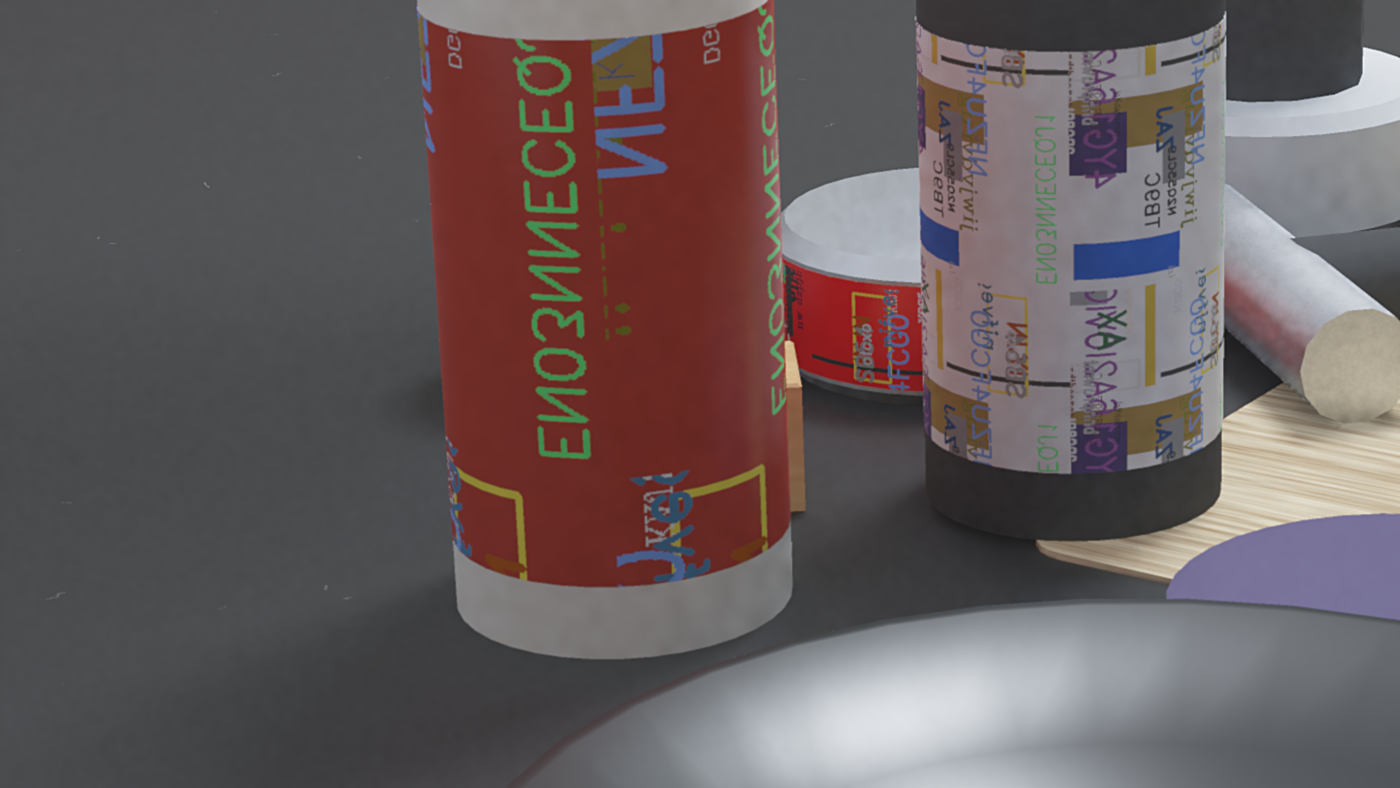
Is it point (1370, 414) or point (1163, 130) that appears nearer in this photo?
point (1163, 130)

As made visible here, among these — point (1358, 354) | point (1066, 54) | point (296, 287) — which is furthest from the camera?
point (296, 287)

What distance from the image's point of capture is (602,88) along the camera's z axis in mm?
673

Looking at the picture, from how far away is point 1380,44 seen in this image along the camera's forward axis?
1.137 metres

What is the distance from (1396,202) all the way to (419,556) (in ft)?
1.019

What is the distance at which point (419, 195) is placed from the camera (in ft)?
3.349

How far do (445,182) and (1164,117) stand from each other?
14.5 centimetres

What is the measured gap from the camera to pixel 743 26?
684 mm

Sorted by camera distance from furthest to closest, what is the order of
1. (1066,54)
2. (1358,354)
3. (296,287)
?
(296,287) > (1358,354) > (1066,54)

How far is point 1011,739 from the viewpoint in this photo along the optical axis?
64.3 cm

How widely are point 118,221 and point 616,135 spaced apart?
14.26 inches

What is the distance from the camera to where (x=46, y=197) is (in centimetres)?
103.4

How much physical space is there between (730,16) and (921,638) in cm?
12.1

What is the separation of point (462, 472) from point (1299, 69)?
318 millimetres

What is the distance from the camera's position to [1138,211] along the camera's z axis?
0.733 m

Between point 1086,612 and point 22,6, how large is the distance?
0.692 m

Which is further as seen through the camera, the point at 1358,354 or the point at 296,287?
the point at 296,287

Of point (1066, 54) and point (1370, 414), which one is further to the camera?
point (1370, 414)

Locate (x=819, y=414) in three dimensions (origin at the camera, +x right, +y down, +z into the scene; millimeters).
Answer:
(27, 5, 838)

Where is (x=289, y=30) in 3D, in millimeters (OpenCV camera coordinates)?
(-135, -120, 1212)

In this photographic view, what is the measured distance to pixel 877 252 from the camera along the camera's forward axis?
0.836 meters

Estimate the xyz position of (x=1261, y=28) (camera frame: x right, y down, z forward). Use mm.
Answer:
(144, -93, 939)

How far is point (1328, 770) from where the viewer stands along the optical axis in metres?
0.630
